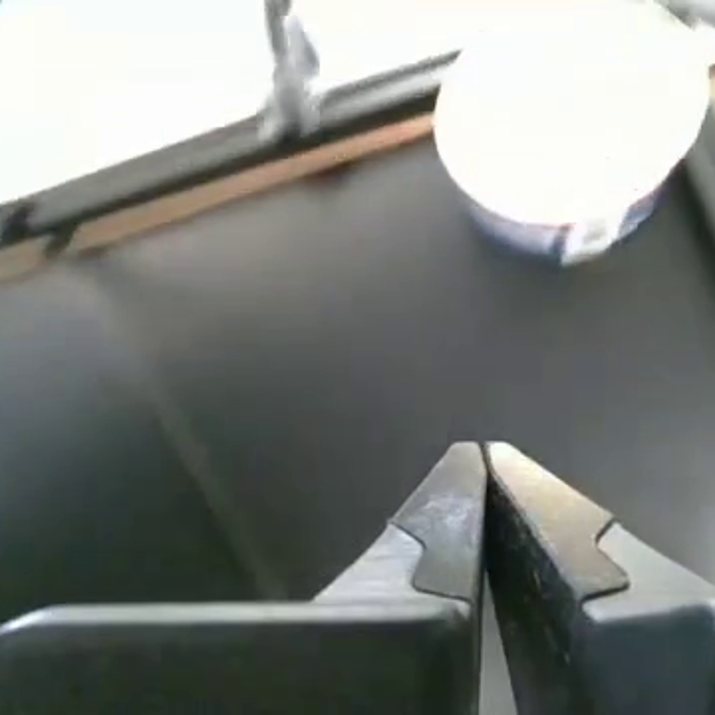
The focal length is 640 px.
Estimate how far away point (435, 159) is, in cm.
27.3
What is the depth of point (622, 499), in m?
0.229
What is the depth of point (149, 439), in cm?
26.2
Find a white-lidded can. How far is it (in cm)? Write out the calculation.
Location: (569, 120)
Edge pixels: (455, 62), (673, 168)
Size in pixels = sqrt((673 - 455)**2 + (168 - 62)**2) = 242 px
Actual size ~ 8.6 cm
Distance from the camera = focal length * actual size / size in pixels = 640 * 8.6 / 242 = 22.7 cm
